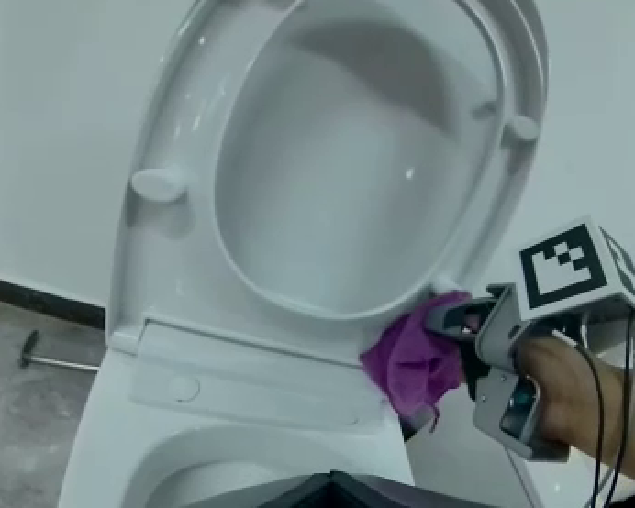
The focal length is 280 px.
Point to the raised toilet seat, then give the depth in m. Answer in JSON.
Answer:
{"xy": [186, 125], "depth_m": 0.227}

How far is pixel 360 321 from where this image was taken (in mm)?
324

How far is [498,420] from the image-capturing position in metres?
0.152

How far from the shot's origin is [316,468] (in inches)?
9.41

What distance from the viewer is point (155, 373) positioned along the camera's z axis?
0.811ft

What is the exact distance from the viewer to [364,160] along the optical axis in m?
0.307

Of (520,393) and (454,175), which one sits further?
(454,175)

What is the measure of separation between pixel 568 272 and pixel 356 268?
232mm

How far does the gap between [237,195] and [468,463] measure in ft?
2.212

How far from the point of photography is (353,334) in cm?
33.3

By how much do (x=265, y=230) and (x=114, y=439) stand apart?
0.258 meters

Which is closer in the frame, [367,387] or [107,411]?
[107,411]

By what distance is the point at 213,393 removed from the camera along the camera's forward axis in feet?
0.849

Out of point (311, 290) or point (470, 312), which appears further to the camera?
point (311, 290)

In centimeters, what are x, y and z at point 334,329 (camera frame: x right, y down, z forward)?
(2.1, 8.9, 32.6)

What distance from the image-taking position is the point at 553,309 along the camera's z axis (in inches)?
5.56

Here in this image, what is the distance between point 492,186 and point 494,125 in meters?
0.069

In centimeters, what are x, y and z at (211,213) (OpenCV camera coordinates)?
(-8.9, -3.7, 23.8)
